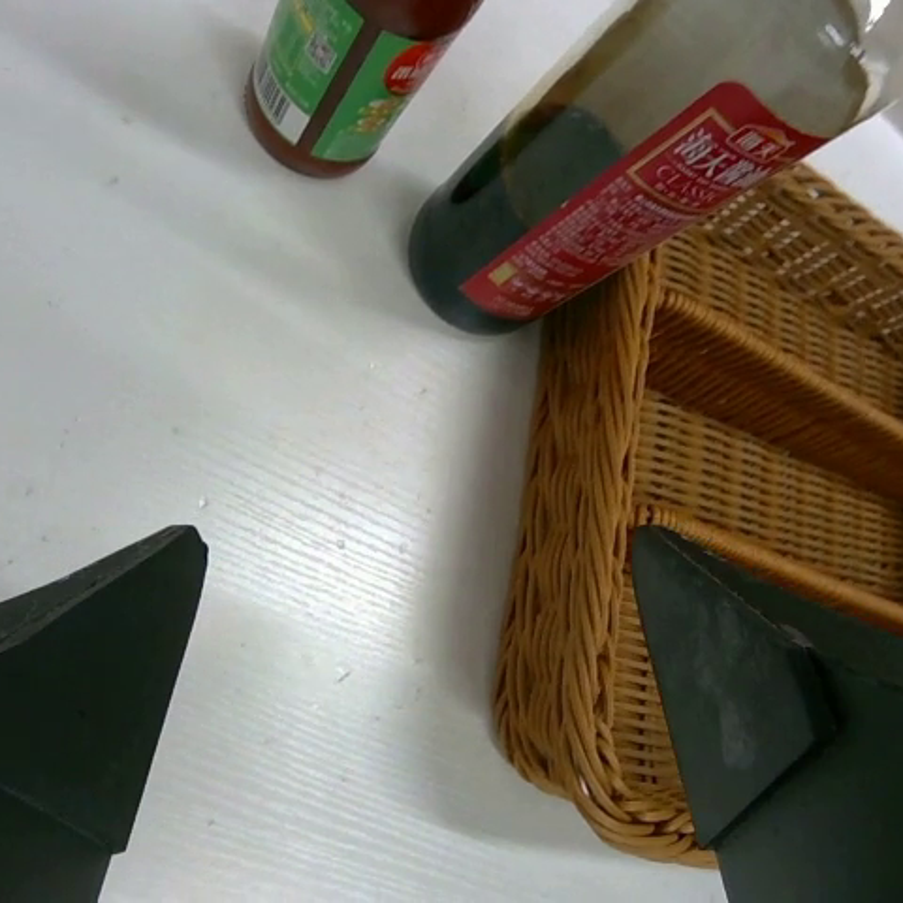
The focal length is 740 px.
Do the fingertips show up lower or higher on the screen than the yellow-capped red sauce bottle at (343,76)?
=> lower
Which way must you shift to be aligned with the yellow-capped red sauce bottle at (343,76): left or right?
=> left
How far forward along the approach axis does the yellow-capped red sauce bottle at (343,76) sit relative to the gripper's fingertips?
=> about 156 millimeters
